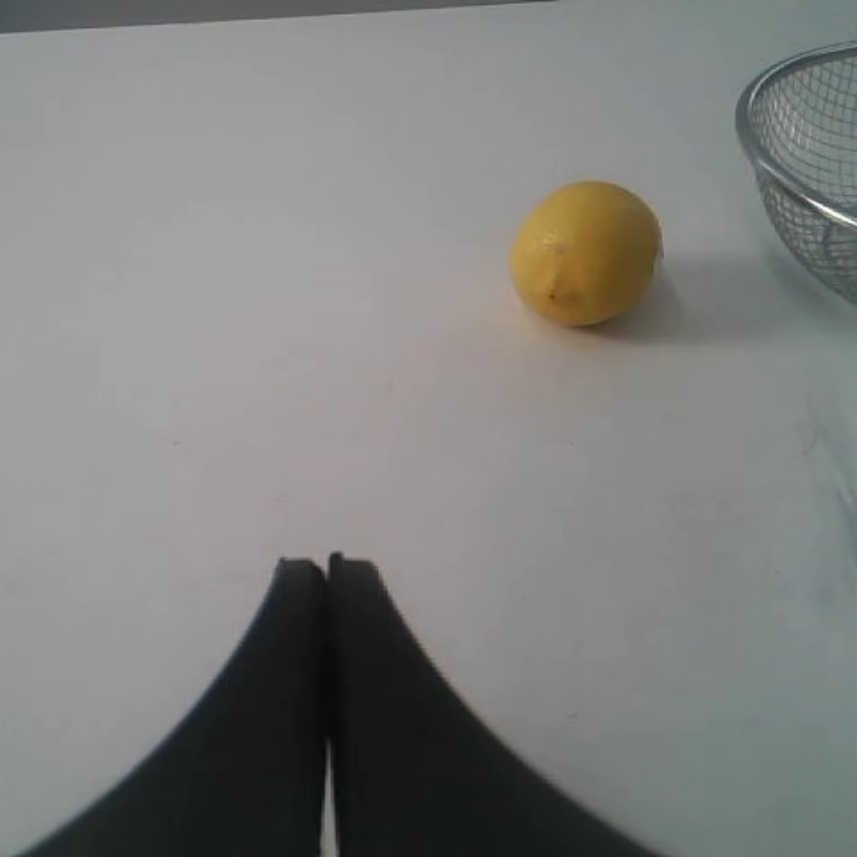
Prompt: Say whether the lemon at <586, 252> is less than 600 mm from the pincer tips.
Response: Yes

